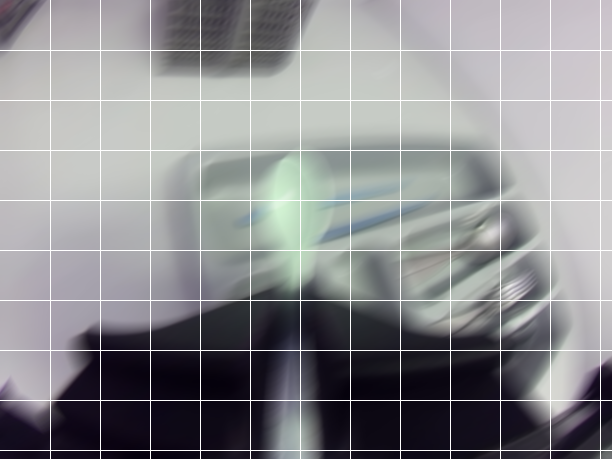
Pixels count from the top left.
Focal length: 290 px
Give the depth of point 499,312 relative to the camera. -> Approximately 26.2 cm.
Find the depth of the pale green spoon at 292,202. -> Approximately 10.7 cm.
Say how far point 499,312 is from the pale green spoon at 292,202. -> Approximately 28.9 cm.
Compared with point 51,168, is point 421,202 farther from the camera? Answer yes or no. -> Yes.
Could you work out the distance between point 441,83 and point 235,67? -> Approximately 46.7 cm.
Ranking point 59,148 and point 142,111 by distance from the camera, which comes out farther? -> Point 142,111.
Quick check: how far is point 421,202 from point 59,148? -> Approximately 35.6 cm.
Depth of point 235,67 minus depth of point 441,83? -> Approximately -24.6 cm.
